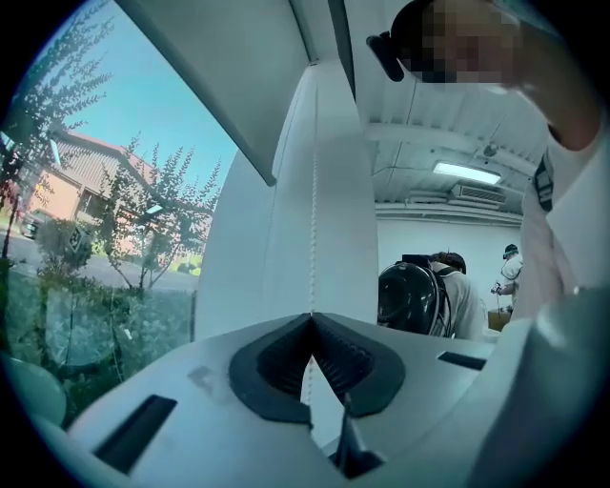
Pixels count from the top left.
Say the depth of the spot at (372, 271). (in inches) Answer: It's roughly 8.1 inches from the lens.
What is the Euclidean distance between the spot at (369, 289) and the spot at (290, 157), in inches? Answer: Around 12.2 inches, point to point.
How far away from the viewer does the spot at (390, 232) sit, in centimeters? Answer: Depth: 238.6 centimeters.
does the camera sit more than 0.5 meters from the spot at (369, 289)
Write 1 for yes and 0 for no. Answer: 0
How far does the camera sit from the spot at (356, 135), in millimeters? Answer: Somewhere near 276 millimeters.
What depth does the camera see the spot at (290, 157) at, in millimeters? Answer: About 296 millimeters from the camera.
